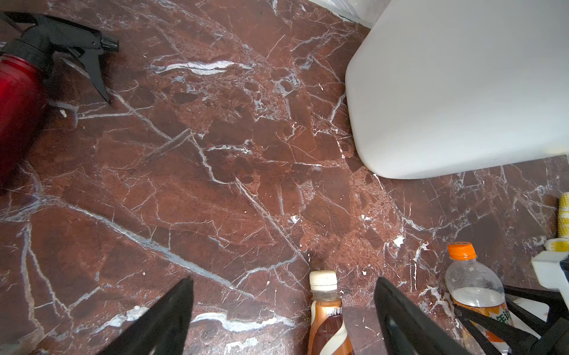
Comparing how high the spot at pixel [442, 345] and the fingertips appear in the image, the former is lower.
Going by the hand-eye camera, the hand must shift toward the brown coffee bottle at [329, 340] down.
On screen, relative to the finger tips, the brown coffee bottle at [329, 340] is lower.
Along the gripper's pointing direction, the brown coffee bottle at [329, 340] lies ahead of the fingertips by 5.1 centimeters.
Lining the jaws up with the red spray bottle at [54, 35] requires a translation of 22.7 centimeters left and 11.7 centimeters up.
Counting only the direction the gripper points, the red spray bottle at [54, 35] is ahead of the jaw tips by 18.0 centimeters.
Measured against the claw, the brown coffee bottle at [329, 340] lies right.
